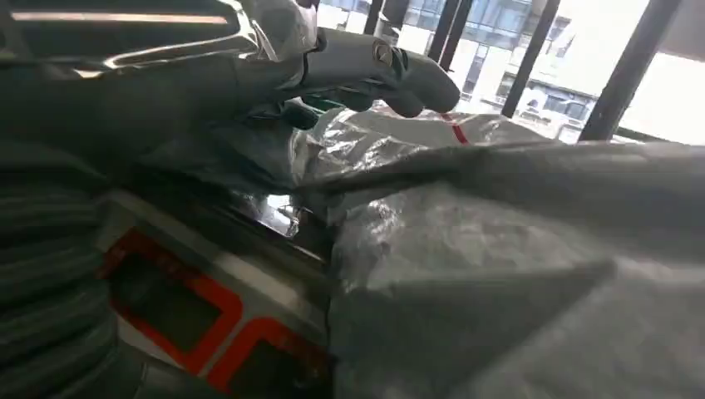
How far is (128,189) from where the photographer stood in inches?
6.29

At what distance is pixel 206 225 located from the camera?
0.141m

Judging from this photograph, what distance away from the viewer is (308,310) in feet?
0.370

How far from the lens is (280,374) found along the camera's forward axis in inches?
3.93

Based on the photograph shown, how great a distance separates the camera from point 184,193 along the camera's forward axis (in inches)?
6.07

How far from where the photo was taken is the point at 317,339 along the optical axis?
106 millimetres
